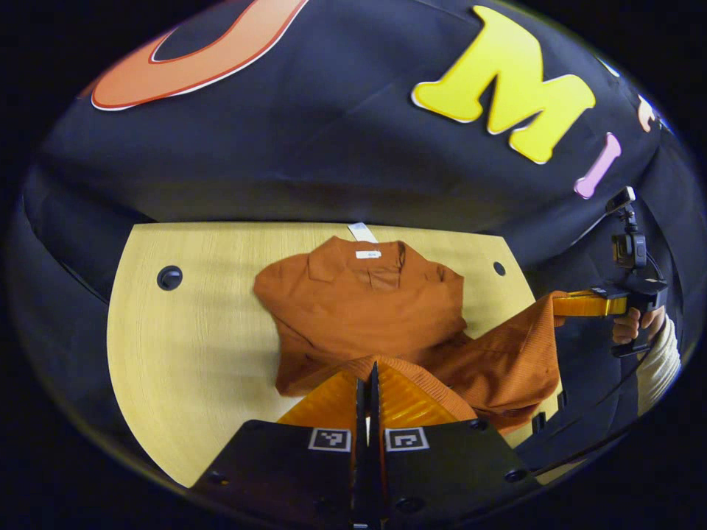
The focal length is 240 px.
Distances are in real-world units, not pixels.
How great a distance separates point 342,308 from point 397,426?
0.396 metres

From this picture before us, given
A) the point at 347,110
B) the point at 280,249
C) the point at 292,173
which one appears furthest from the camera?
the point at 280,249

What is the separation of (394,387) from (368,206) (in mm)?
438

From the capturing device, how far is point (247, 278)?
17.57 inches

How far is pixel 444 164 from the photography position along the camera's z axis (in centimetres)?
36.9

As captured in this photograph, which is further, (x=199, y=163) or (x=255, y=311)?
(x=255, y=311)

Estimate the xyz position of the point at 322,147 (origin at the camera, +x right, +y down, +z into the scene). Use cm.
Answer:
(-5.0, -19.9, 31.1)

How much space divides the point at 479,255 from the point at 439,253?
0.579 feet

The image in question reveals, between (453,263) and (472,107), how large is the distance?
1.569 feet

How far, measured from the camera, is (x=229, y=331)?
38.8cm

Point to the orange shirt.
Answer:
(372, 309)

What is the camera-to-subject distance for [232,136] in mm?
252

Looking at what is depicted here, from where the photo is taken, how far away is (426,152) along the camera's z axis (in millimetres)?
338

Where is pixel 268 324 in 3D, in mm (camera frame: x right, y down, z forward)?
(-165, 130, 421)

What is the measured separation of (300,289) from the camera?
1.496 ft

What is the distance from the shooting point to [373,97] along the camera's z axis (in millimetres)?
225

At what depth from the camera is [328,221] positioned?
0.547 metres

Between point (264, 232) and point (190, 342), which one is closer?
point (190, 342)
